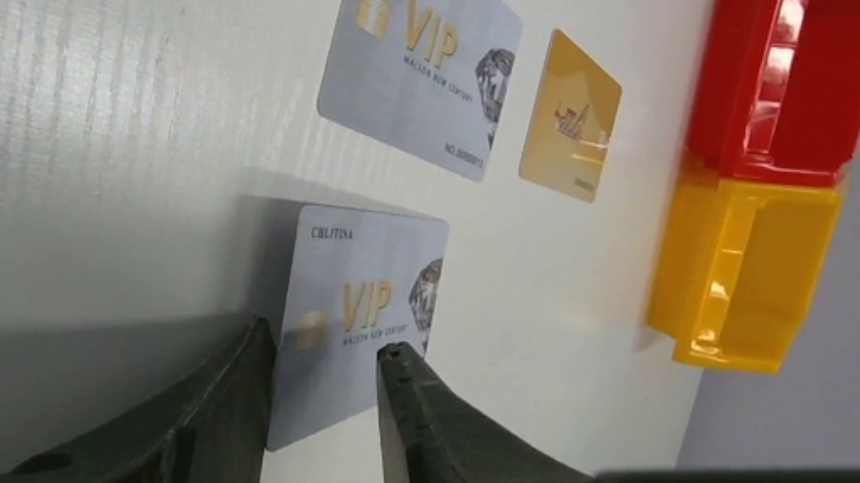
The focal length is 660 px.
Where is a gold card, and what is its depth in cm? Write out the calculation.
Location: (578, 101)
Edges: (555, 189), (588, 57)
Apparent span = sqrt((588 - 555)**2 + (189 - 57)**2) = 136 px
Actual span ~ 5.4 cm
Depth = focal length * actual span / apparent span = 660 * 5.4 / 136 = 26.2 cm
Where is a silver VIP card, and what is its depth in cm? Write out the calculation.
Location: (364, 266)
Edges: (341, 419), (375, 213)
Apparent span = sqrt((375 - 341)**2 + (419 - 213)**2) = 209 px
Actual span ~ 5.7 cm
Depth = focal length * actual span / apparent span = 660 * 5.7 / 209 = 18.0 cm
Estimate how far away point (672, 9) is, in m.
0.327
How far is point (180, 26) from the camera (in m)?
0.118
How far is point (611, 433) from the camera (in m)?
0.445
